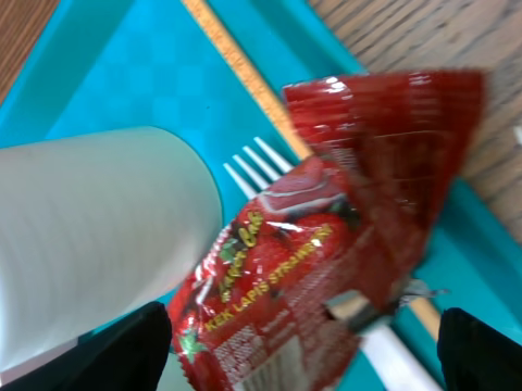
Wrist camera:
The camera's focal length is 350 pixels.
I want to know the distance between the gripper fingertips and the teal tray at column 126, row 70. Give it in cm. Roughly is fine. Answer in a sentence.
Distance from the claw tips to the teal tray is estimated at 13 cm.
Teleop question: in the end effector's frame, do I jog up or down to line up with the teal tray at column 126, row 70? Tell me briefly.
Move up.
